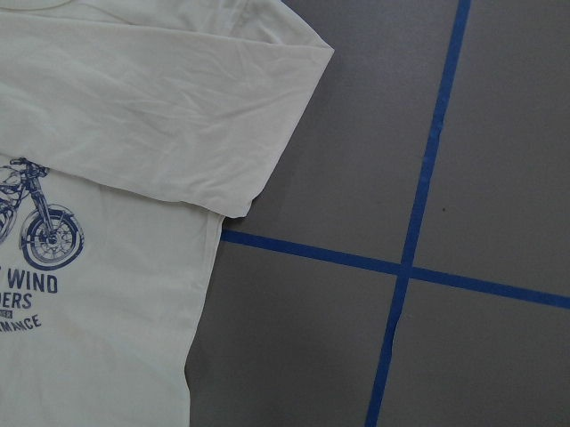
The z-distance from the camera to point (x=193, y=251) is 13.4 inches.
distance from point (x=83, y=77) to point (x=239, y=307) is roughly 9.0 inches
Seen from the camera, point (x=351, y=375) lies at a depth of 13.8 inches.
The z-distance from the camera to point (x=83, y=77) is 13.2 inches.
